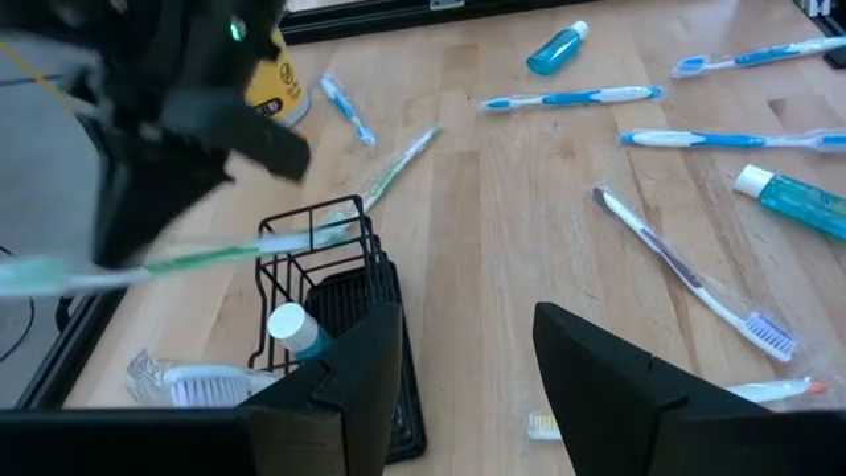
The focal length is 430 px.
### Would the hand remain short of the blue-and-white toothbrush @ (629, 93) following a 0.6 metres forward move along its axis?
No

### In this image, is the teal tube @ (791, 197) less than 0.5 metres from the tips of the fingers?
Yes

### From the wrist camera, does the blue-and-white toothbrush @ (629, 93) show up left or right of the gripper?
Looks like right.

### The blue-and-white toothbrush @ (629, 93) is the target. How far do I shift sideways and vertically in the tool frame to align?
Go 0.203 metres to the right and 0.050 metres up.

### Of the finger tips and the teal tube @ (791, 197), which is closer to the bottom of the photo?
The finger tips are closer to the bottom edge than the teal tube @ (791, 197).

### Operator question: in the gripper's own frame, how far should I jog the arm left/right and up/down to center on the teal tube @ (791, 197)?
The in-plane displacement from the gripper axis to the teal tube @ (791, 197) amounts to 0.270 metres to the right and 0.024 metres down.

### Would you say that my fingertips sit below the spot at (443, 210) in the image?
Yes.

